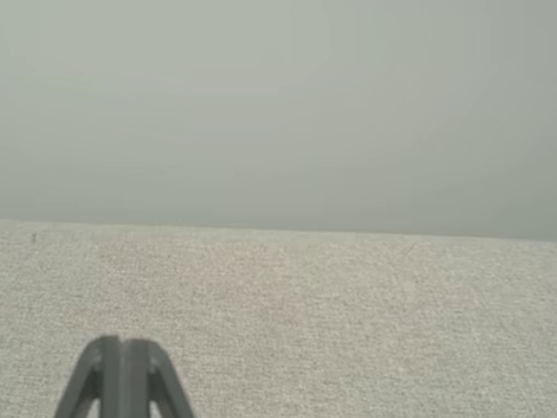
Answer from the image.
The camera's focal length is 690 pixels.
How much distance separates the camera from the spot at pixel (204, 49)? 63.0 cm.
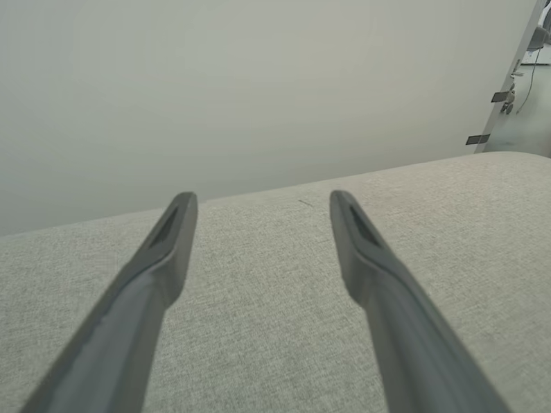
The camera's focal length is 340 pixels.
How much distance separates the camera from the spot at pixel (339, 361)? 18.9 cm.
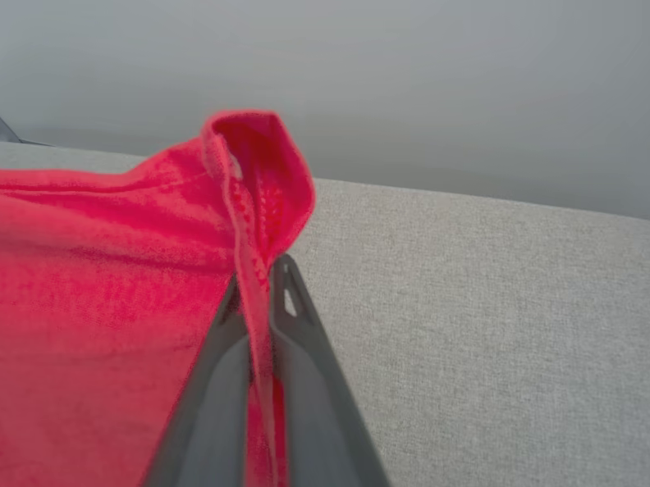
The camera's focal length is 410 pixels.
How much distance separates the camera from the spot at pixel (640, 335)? 30.6 cm.
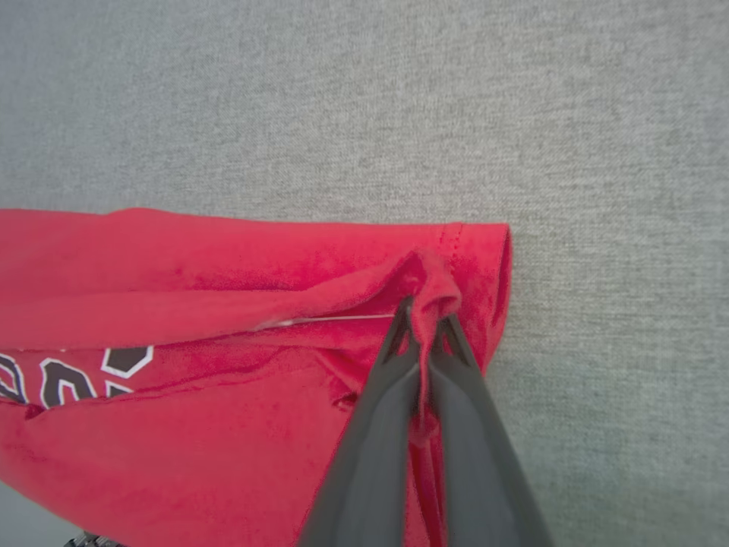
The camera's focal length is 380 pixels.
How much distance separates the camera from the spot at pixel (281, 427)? 13.8 cm.
